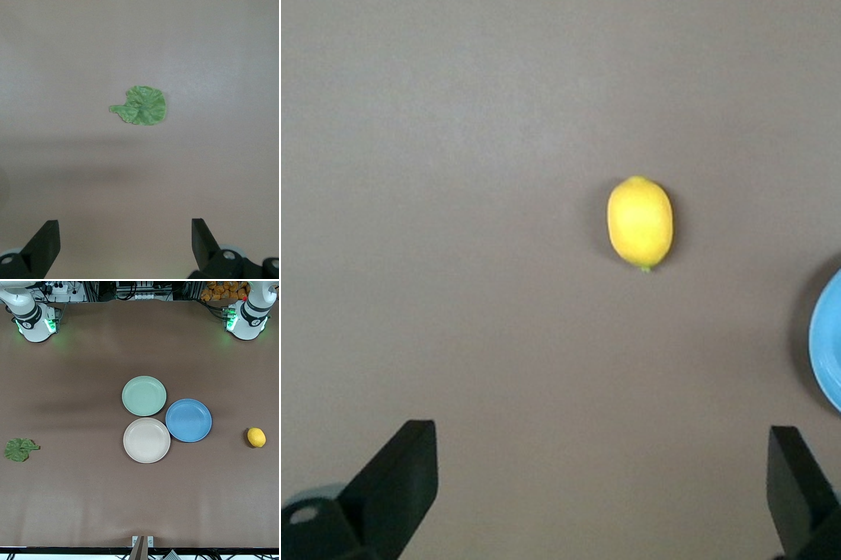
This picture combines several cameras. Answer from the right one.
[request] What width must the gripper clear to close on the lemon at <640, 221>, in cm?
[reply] Around 6.3 cm across.
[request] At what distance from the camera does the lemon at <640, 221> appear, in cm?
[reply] Around 52.1 cm.
